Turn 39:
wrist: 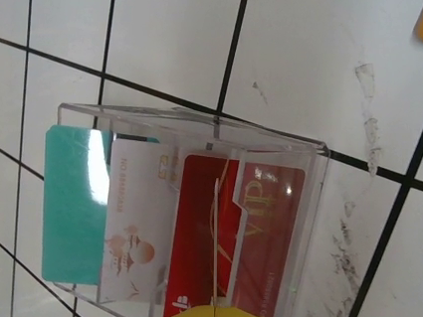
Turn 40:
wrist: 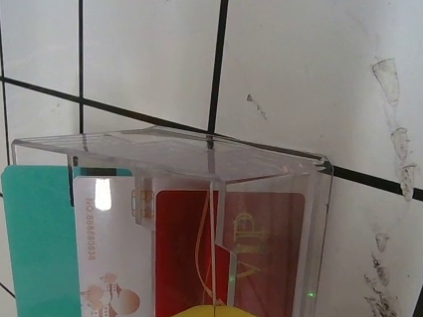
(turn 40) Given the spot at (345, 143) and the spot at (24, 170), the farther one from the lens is the spot at (24, 170).
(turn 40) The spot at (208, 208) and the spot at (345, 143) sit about 5 centimetres from each other.
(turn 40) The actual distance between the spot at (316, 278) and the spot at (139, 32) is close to 14 centimetres.
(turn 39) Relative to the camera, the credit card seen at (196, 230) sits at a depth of 18 centimetres.
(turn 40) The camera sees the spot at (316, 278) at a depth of 16 centimetres.
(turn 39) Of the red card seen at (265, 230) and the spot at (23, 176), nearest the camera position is the red card seen at (265, 230).
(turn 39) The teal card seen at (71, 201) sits 20 centimetres from the camera.
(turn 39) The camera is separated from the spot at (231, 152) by 17 centimetres.
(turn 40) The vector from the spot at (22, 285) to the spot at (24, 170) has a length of 5 centimetres.
